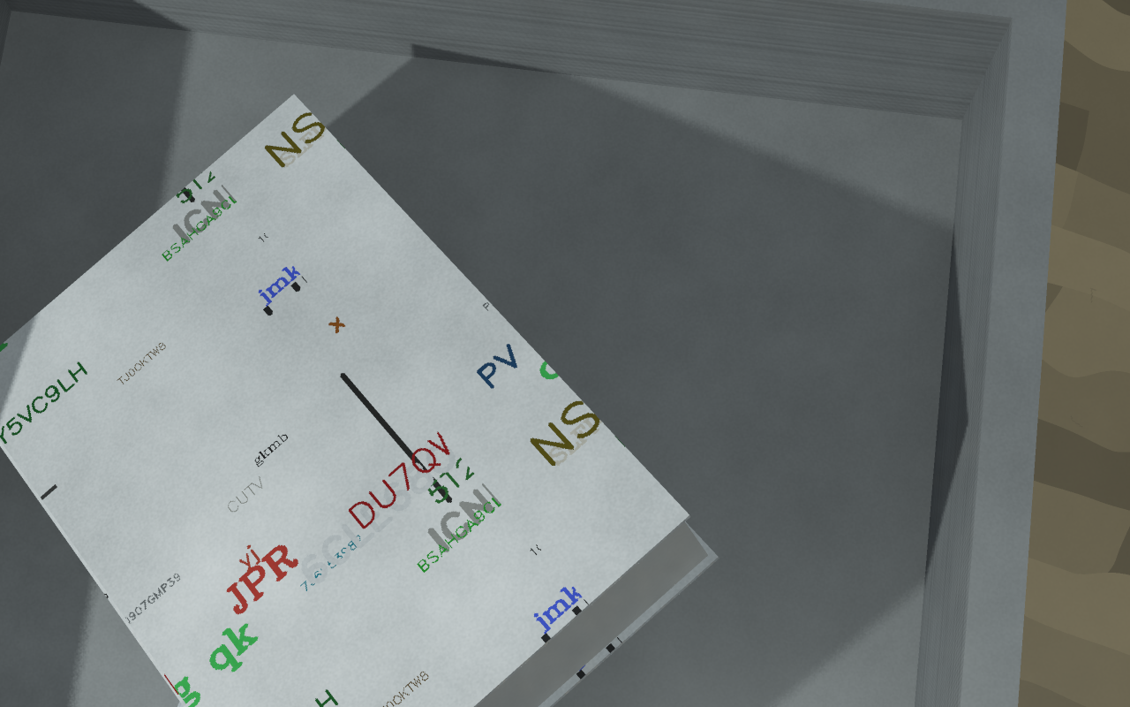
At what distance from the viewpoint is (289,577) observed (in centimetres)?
51.5

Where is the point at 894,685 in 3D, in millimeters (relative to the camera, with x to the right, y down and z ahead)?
(87, 88, 577)

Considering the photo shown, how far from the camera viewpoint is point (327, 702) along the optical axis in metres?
0.497

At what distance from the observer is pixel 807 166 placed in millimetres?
614

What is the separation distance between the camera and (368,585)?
0.507 meters

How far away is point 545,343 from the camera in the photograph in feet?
1.970

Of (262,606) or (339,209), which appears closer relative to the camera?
(262,606)

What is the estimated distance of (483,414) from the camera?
51.8cm

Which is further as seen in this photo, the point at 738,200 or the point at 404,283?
the point at 738,200

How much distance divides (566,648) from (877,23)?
183 mm

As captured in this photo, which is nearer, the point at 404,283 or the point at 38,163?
the point at 404,283

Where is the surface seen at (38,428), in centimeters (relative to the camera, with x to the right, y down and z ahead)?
(-13.5, 1.9, 55.7)

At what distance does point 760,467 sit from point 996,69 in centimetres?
12.3

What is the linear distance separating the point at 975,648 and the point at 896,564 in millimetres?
79

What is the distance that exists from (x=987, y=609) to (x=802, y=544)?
8.5 centimetres

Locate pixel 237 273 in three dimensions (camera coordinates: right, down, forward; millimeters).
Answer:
(-84, -20, 559)

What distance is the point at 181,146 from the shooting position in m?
0.615

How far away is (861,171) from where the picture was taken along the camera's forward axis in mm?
613

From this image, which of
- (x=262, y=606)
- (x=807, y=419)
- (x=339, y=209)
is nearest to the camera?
(x=262, y=606)

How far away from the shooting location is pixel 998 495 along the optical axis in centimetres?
51.7

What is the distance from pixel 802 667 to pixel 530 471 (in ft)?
0.377

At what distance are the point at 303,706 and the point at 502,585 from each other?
5.4 cm

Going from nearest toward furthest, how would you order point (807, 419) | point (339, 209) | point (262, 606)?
point (262, 606) → point (339, 209) → point (807, 419)
